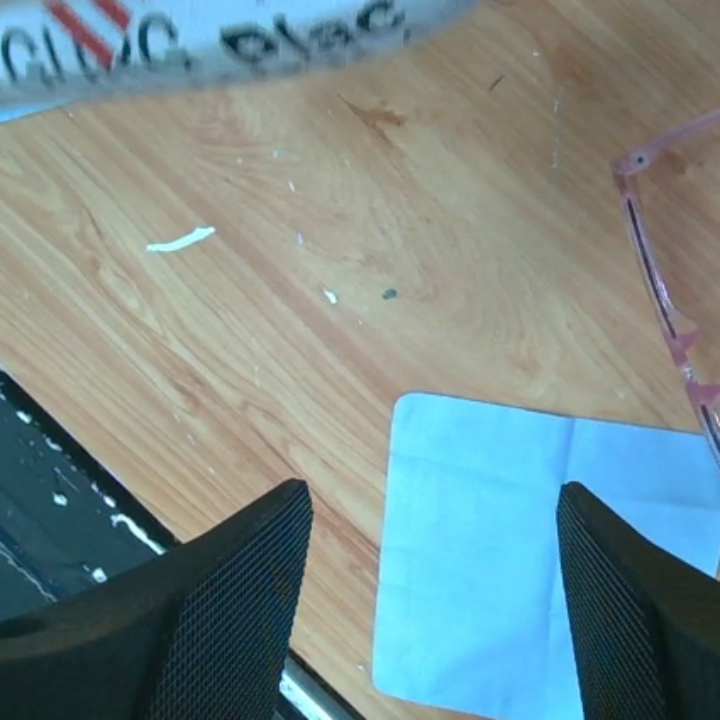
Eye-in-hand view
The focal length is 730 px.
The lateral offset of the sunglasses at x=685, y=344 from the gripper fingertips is 8.8 cm to the right.
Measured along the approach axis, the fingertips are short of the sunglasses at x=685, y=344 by 10.8 cm.
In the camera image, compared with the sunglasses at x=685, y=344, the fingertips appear lower.
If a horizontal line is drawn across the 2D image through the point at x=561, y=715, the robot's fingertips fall above it.
